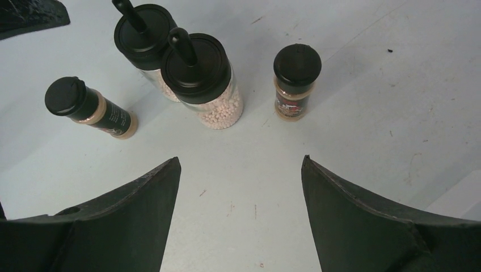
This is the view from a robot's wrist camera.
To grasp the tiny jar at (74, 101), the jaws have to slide left.
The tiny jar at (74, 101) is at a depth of 230 millimetres.
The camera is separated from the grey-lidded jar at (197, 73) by 213 millimetres.
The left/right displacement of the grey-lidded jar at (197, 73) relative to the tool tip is 37 millimetres left.
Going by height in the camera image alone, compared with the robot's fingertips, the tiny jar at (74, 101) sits higher.
